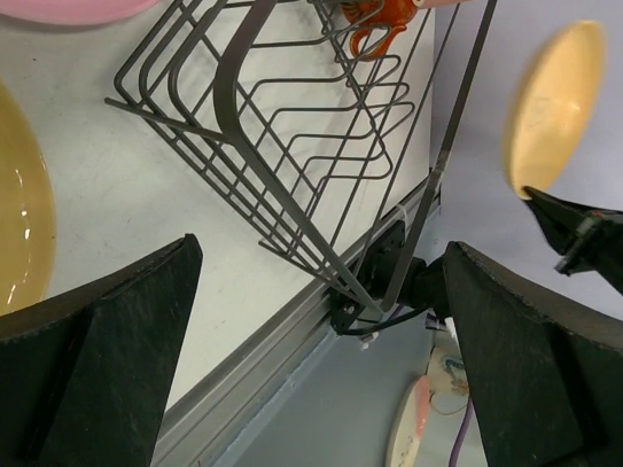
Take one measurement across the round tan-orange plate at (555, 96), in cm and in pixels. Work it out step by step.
True span ≈ 19.0 cm
Opposite edges: (519, 195), (584, 21)
Span in pixels = √((584 - 519)² + (195 - 21)²) = 186 px
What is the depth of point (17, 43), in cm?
20.0
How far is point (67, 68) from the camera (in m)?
0.220
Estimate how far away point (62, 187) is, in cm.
22.8
